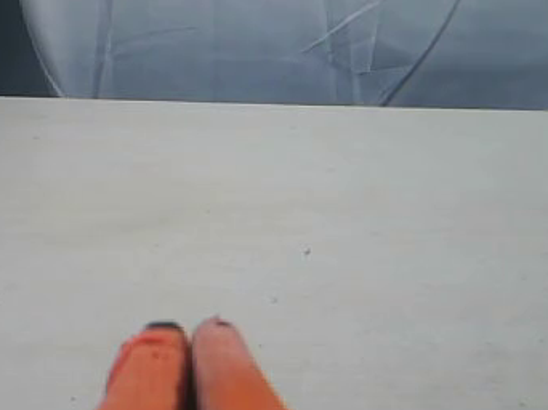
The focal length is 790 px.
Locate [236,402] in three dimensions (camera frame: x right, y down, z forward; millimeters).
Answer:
(-4, 23, 92)

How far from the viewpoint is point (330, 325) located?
444mm

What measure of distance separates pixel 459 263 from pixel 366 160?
0.14m

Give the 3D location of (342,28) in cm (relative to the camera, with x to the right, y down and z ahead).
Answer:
(6.5, -17.0, 76.1)

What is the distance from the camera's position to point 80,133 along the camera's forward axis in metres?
0.62

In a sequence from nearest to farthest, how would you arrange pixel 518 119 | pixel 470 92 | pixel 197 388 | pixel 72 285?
pixel 197 388 → pixel 72 285 → pixel 518 119 → pixel 470 92

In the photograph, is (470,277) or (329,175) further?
(329,175)

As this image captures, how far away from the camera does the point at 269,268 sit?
484 millimetres

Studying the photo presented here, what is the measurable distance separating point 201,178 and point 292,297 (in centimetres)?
14.8

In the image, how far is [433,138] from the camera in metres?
0.66

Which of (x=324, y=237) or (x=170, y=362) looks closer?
(x=170, y=362)

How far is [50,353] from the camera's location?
1.324 ft

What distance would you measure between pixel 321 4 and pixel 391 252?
324mm

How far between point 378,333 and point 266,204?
0.14 metres

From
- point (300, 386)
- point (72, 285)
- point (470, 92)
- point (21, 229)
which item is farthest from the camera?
point (470, 92)

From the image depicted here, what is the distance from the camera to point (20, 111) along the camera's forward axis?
2.144ft

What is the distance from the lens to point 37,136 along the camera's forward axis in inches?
24.21

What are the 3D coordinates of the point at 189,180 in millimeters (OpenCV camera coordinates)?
(-61, -18, 572)

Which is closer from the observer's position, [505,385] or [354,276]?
[505,385]

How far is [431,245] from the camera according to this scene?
0.52 meters

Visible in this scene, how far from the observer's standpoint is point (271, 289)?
1.533 feet

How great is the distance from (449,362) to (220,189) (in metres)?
0.21

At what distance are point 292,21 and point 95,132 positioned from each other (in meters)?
0.24
